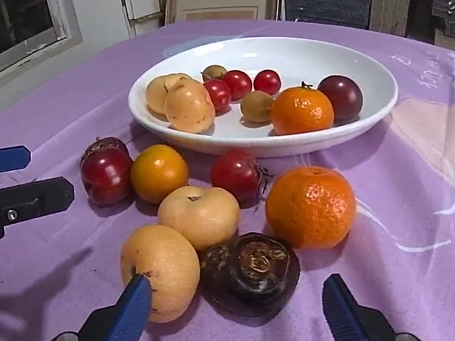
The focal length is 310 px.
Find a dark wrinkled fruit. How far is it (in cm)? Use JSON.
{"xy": [250, 276], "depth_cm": 13.9}
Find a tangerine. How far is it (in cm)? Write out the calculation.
Position in the image: (309, 203)
Edges: (265, 207), (356, 207)
Size in pixels = 356 - 265 = 91 px
Real size ≈ 4.8 cm
Depth = focal length · real size / size in pixels = 310 · 4.8 / 91 = 16.4 cm
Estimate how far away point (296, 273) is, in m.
0.146
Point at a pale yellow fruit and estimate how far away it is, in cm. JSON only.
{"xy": [157, 253], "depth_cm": 13.1}
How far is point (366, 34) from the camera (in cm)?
51.6
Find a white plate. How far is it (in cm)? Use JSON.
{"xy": [298, 59], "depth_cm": 35.3}
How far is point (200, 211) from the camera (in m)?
0.160
